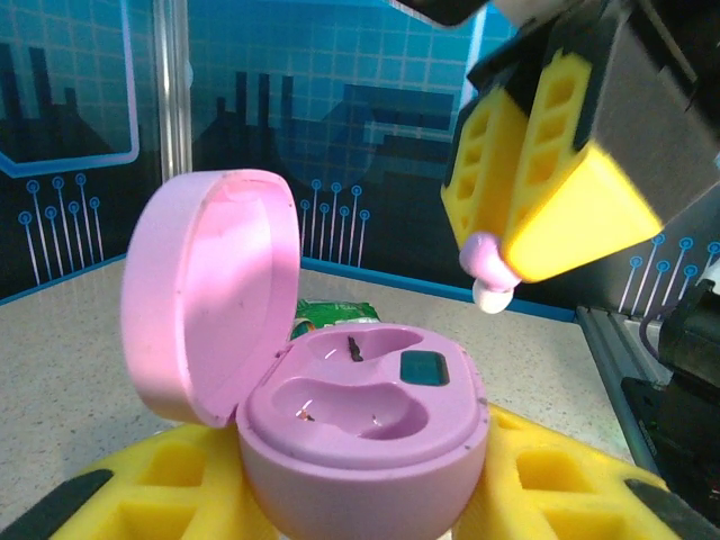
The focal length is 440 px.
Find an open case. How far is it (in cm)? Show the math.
Position in the image: (360, 439)
Endpoints: (139, 220), (455, 520)
Apparent span = √((455 - 139)² + (520 - 220)²) = 436 px
Physical span ≈ 5.8 cm
Distance = focal length × physical span / apparent span = 440 × 5.8 / 436 = 5.9 cm
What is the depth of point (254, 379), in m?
0.077
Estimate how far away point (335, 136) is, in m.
0.725
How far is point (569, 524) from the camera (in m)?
0.055
